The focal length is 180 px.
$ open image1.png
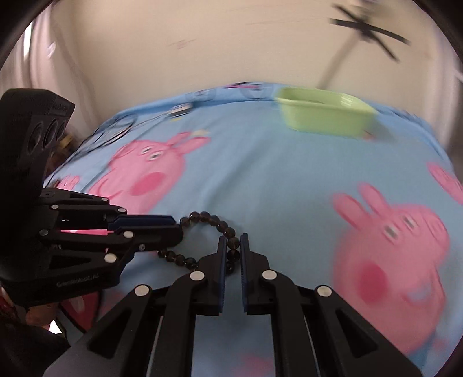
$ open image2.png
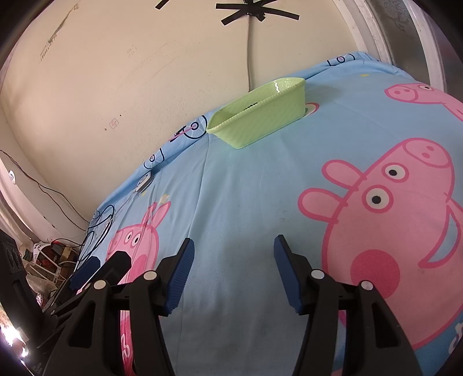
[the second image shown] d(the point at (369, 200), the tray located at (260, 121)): 18.3cm
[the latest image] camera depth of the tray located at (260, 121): 23.5cm
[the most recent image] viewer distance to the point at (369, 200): 10.1cm
